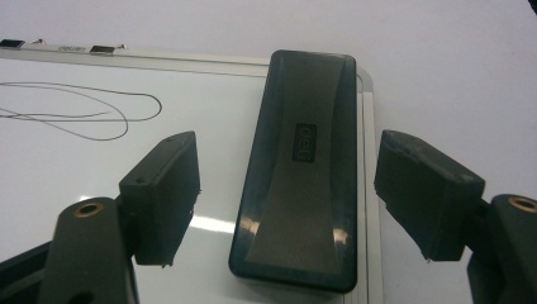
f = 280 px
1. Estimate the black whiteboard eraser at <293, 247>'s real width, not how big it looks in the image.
Approximately 4.9 cm.
